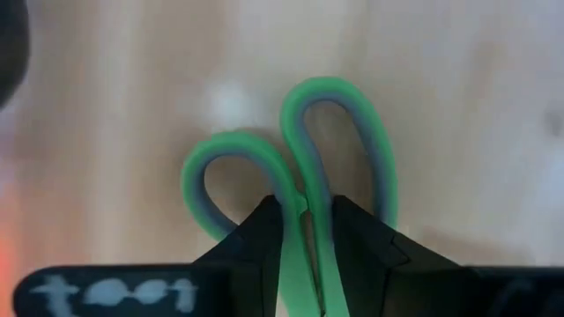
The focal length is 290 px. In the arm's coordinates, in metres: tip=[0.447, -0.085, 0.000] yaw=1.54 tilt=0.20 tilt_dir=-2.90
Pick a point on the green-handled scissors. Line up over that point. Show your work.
Green-handled scissors: at (318, 89)
Spot straight below the gripper: (310, 211)
Offset right in the image ≈ 0.002 m
Offset up in the image ≈ 0.046 m
Image right, in the arm's axes = (cos(yaw), sin(yaw)) = (cos(1.54), sin(1.54)) = (0.031, 1.000)
Image up, in the arm's axes = (-sin(yaw), cos(yaw)) = (-1.000, 0.031)
Move = offset right · image right + offset up · image up = 0.002 · (0.031, 1.000) + 0.046 · (-1.000, 0.031) = (-0.046, 0.003) m
Goal = tip + move = (0.447, -0.085) + (-0.046, 0.003) = (0.401, -0.082) m
Distance to move = √((-0.046)² + 0.003²) = 0.046 m
Lined up already (within 0.02 m)? 0.046 ≥ 0.02, so no
